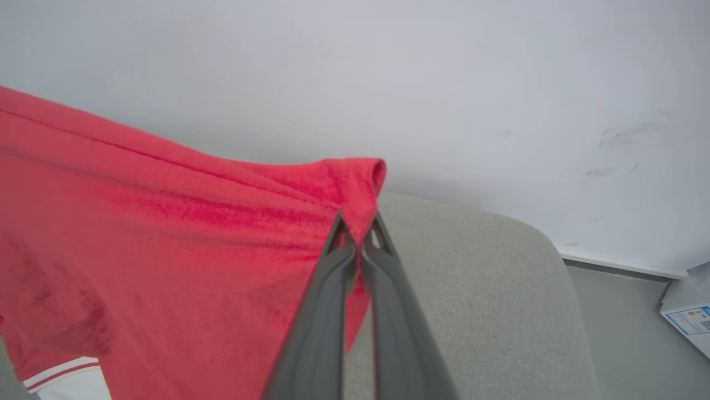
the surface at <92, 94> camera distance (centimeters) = 56.0
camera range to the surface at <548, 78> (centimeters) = 38.9
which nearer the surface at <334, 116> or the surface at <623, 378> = surface at <334, 116>
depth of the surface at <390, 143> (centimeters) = 52.7
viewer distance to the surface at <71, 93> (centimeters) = 56.6
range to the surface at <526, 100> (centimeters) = 42.2
